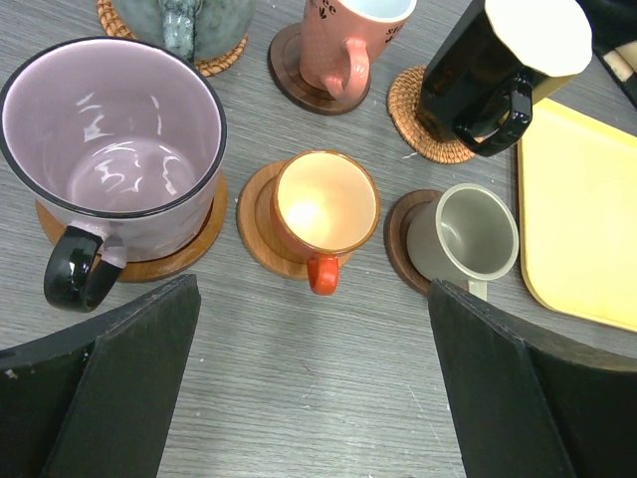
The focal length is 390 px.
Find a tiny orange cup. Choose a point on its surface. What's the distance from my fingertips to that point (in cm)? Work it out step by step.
Where the fingertips would meet: pixel (312, 284), depth ~ 14.9 cm
Tiny orange cup: pixel (325, 201), depth ~ 22.6 cm
Forward = object depth - fingertip depth = 22.6 - 14.9 = 7.7 cm
Right of the fingertips ~ 0.7 cm
Down from the fingertips ~ -3.9 cm
Distance = sqrt(forward**2 + right**2 + down**2) = sqrt(7.7**2 + 0.7**2 + (-3.9)**2) = 8.7 cm
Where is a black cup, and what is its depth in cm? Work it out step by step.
Position in the image: (479, 94)
Opposite edges: (456, 24), (538, 100)
Size in pixels = sqrt((538 - 456)**2 + (100 - 24)**2) = 112 px
True size ~ 7.6 cm
Distance = focal length * true size / size in pixels = 390 * 7.6 / 112 = 26.5 cm
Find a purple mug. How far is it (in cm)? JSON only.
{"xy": [113, 124], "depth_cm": 21.5}
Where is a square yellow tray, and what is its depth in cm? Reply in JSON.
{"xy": [575, 159], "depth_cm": 40.0}
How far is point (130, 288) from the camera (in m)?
0.234
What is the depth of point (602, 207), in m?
0.392
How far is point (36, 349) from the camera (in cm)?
7.7
